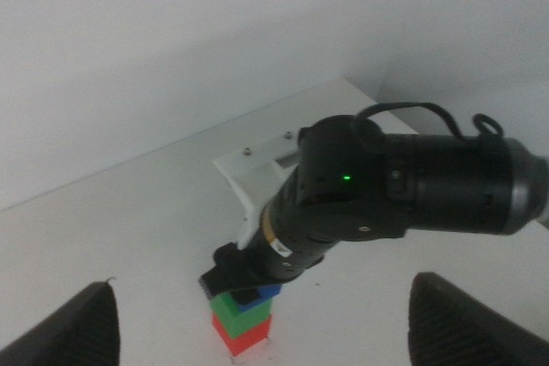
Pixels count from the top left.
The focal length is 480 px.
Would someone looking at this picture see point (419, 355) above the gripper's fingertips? no
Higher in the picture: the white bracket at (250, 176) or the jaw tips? the white bracket at (250, 176)
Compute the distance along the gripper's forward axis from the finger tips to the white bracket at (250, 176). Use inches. 10.8 in
